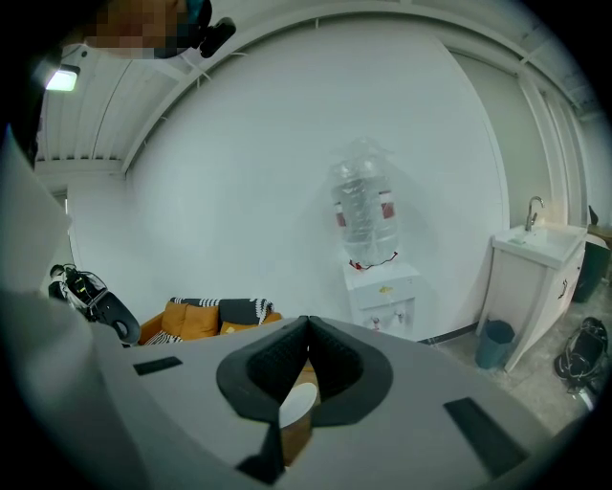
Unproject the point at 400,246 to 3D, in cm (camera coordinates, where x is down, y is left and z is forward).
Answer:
(-0.5, -51.0, 71.5)

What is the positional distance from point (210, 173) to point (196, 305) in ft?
4.00

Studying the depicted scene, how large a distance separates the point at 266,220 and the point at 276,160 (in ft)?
1.23

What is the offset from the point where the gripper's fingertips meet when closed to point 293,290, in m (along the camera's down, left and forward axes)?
(0.238, 0.089, 0.843)

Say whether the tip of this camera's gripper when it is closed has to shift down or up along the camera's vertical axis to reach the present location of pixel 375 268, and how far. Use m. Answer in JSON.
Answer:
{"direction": "down", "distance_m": 0.038}

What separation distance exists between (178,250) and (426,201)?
6.650 feet

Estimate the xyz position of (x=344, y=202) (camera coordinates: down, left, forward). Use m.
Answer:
(-0.173, -0.144, 0.533)

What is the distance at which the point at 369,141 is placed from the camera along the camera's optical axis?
461 mm

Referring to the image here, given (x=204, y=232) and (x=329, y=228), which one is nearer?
(x=329, y=228)

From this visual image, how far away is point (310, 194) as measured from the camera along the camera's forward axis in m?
0.78

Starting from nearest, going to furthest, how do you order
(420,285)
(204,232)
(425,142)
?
(420,285) < (425,142) < (204,232)

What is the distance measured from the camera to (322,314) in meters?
0.94

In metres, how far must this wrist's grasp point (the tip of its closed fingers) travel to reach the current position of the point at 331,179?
0.57

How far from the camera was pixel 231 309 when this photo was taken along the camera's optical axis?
105.0 cm

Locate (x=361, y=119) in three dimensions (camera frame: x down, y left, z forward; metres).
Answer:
(-0.703, -0.299, 0.611)

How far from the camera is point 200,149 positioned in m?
0.89

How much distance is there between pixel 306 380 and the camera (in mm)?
360

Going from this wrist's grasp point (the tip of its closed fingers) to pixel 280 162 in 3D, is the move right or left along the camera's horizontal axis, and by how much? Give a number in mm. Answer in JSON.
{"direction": "left", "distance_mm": 151}

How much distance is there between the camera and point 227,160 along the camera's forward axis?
85.3cm

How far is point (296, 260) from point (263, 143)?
2.548 feet

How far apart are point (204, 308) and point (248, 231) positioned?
0.87 metres

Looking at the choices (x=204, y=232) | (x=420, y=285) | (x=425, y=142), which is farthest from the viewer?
(x=204, y=232)

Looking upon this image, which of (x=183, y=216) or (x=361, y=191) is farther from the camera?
(x=183, y=216)

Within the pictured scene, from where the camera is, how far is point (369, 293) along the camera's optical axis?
51.8 cm

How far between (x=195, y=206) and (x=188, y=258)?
517 mm

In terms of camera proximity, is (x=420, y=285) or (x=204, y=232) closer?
(x=420, y=285)

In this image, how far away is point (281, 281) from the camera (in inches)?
37.64
